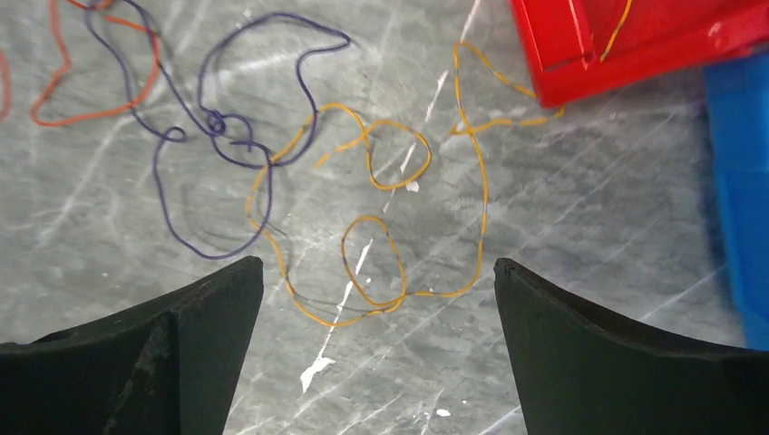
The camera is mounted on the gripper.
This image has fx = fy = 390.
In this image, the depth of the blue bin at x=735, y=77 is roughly 146 millimeters.
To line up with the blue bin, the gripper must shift right.
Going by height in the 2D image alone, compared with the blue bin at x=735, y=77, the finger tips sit lower.
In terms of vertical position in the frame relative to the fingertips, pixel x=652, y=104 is further up.
